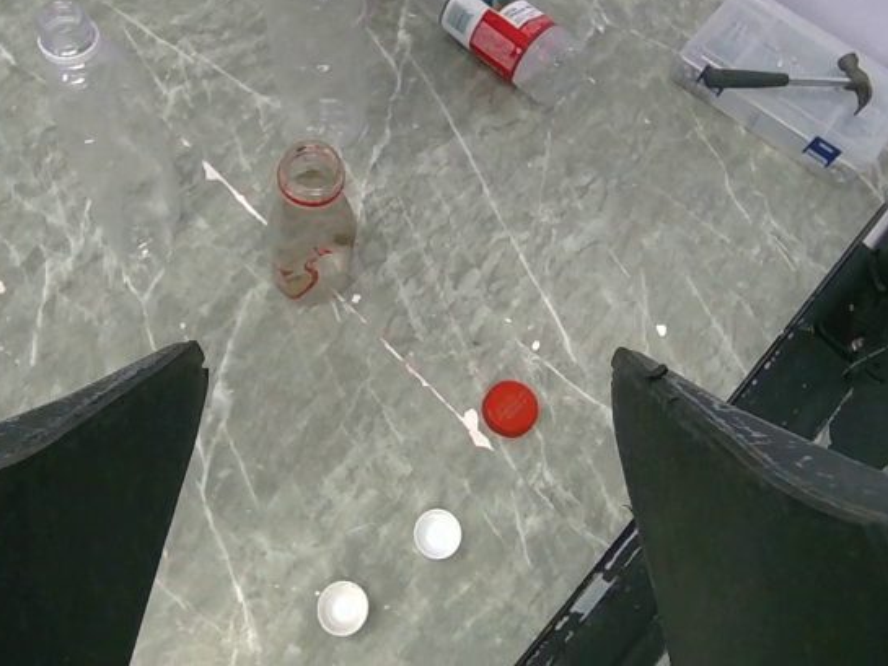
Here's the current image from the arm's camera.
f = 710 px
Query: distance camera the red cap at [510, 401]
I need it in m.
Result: 0.509 meters
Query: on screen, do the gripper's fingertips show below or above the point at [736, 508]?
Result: Above
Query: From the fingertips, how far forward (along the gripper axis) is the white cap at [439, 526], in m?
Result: 0.084 meters
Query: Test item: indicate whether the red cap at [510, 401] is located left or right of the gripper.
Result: Right
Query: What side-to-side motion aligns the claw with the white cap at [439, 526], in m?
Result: Right: 0.008 meters
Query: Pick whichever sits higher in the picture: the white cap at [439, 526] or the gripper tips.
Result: The gripper tips
